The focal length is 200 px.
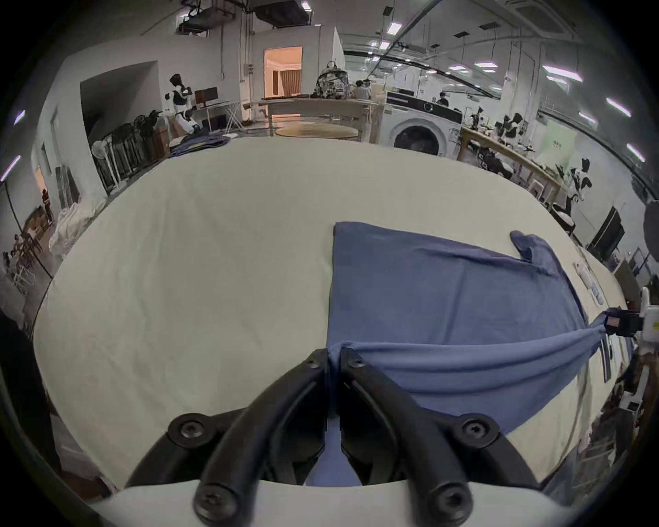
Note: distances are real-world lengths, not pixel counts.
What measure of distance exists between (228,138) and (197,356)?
93.1 centimetres

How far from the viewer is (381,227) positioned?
1.056 ft

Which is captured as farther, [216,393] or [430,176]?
[430,176]

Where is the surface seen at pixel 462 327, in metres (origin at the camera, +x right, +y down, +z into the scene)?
(0.179, 0.086, 0.215)

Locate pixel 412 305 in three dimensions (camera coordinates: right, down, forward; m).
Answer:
(0.106, 0.054, 0.235)

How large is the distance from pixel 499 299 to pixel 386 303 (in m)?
0.214

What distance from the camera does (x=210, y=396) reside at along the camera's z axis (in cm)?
14.5

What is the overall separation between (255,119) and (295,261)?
6.101 m

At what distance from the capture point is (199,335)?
18.5cm

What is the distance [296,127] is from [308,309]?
1902 millimetres

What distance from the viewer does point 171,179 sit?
43.5cm

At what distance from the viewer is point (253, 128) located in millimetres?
3679

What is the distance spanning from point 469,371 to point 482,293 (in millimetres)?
161

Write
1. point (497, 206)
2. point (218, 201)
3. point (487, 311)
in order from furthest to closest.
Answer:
1. point (497, 206)
2. point (218, 201)
3. point (487, 311)

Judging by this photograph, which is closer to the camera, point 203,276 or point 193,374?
point 193,374

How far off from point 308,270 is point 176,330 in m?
0.192

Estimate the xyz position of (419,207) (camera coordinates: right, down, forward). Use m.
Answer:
(0.200, -0.128, 0.398)

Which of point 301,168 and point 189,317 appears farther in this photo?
point 301,168

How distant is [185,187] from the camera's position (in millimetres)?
400

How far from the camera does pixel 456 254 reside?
29.1cm

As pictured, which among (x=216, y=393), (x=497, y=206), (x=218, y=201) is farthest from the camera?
(x=497, y=206)

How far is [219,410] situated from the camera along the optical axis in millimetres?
137

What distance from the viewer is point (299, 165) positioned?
49.8cm
